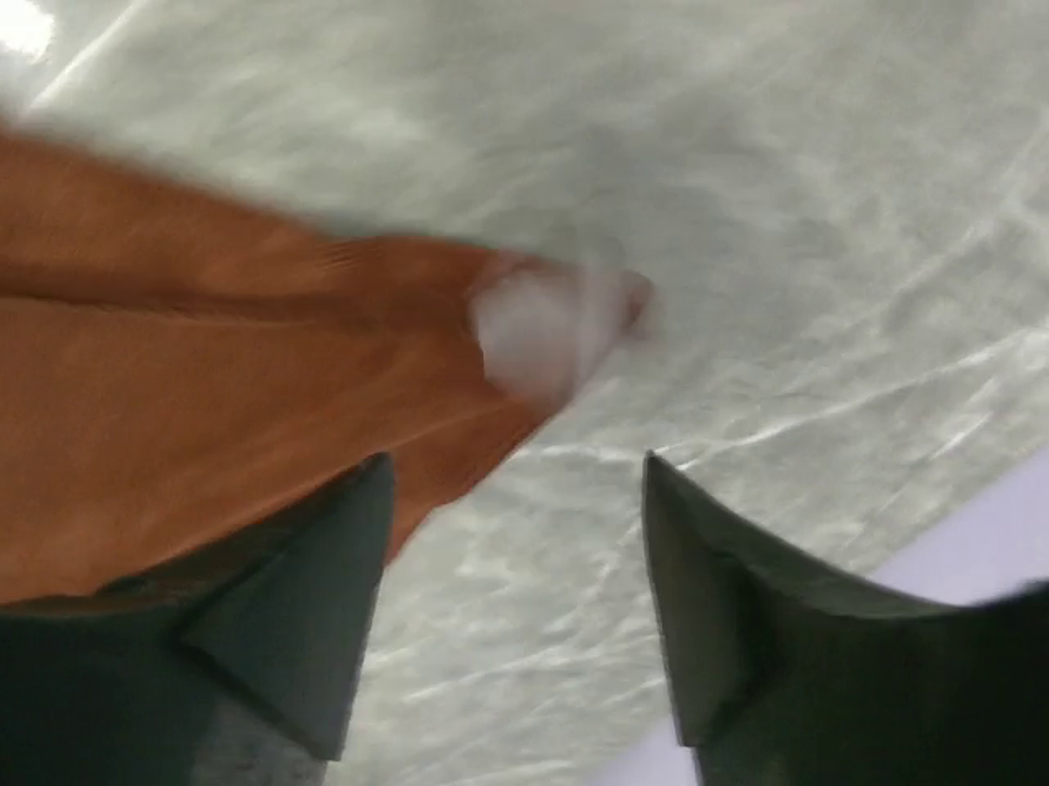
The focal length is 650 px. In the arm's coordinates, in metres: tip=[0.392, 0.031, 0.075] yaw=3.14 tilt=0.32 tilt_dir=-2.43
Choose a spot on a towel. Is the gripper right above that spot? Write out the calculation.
Towel: pixel (208, 356)
Where the gripper would land: (473, 333)
Error right in the image ≈ -0.073 m
Error up in the image ≈ 0.006 m (measured in the arm's xy plane; from this camera angle, the point appears below the landing spot)
Image right, in the arm's axes = (cos(yaw), sin(yaw)) = (cos(3.14), sin(3.14)) = (-1.000, 0.002)
Image up, in the arm's axes = (-sin(yaw), cos(yaw)) = (-0.002, -1.000)
Move = error right * image right + error up * image up = -0.073 * (-1.000, 0.002) + 0.006 * (-0.002, -1.000) = (0.073, -0.006) m
Goal = tip + move = (0.392, 0.031) + (0.073, -0.006) = (0.465, 0.025) m
Length of the move = sqrt(0.073^2 + (-0.006)^2) = 0.073 m
Lined up (within 0.02 m)? 0.073 >= 0.02, so no
